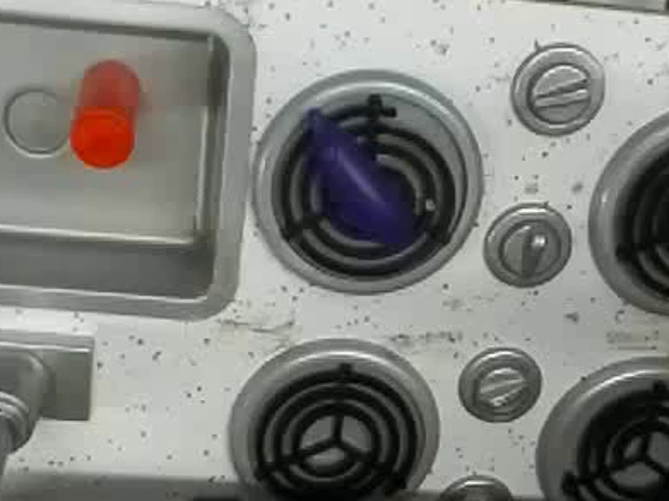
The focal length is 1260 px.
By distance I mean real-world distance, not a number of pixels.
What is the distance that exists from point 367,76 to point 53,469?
1.010 feet

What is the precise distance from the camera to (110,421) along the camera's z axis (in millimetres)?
764

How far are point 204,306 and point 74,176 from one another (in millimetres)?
121

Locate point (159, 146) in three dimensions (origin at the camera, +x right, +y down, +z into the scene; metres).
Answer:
(-0.106, -0.062, 0.781)

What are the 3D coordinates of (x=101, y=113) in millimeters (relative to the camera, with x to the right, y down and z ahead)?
(-124, -72, 692)

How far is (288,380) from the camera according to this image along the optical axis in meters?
0.755

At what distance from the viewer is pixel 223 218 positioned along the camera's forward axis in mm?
731

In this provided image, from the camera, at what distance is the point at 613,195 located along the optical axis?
2.391 ft

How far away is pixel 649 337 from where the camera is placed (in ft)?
2.510

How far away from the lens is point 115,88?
732 mm

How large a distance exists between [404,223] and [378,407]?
5.00 inches

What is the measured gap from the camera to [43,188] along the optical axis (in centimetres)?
78.6

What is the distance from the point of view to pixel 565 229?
2.424 feet

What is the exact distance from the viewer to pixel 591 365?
0.769m

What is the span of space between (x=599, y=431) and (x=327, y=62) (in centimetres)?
28.5

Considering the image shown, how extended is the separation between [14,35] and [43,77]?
28 mm

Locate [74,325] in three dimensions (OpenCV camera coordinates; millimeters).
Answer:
(-152, 45, 743)
